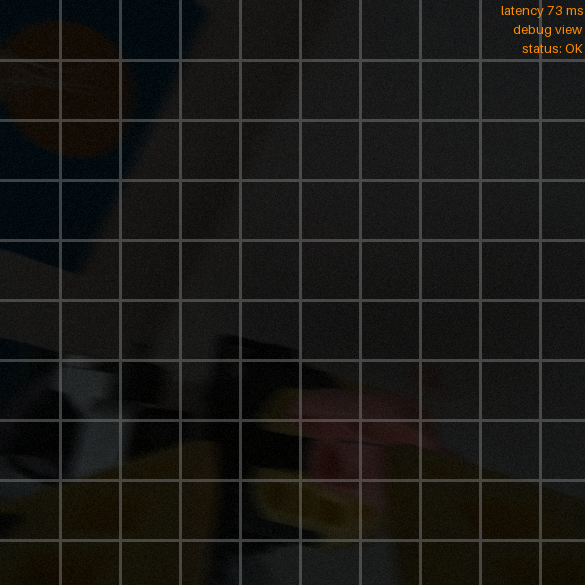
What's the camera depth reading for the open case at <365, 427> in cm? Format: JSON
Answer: {"result_cm": 16.1}
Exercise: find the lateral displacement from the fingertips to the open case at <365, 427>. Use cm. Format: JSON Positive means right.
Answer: {"right_cm": 2.2}
